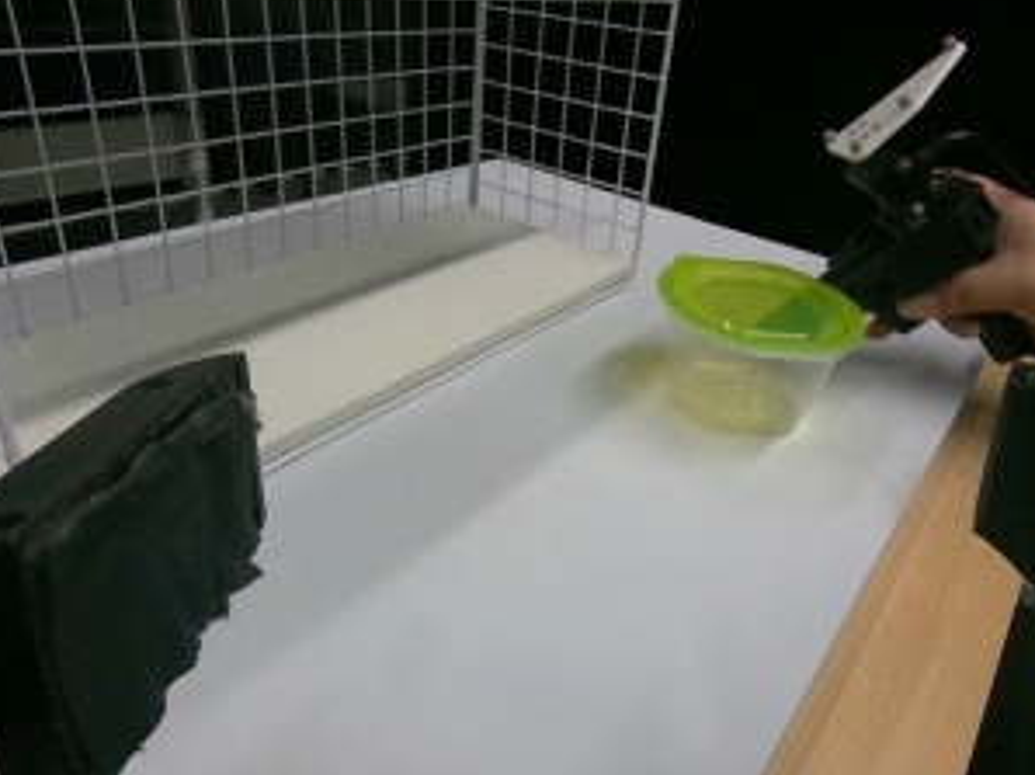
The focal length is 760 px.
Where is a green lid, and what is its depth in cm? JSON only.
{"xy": [765, 307], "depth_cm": 42.7}
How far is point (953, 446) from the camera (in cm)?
42.6
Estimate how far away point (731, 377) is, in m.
0.371
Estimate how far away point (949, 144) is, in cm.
37.3
